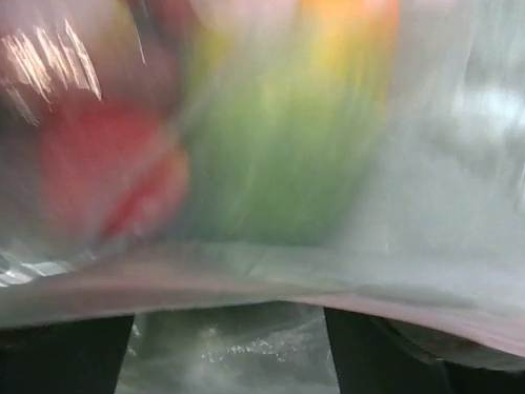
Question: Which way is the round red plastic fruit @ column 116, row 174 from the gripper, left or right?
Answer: Left.

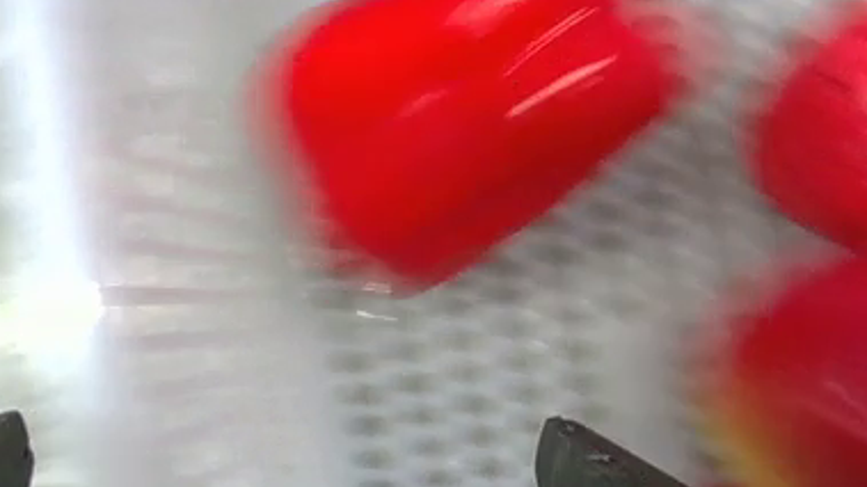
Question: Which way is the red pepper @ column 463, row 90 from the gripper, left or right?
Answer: Right.

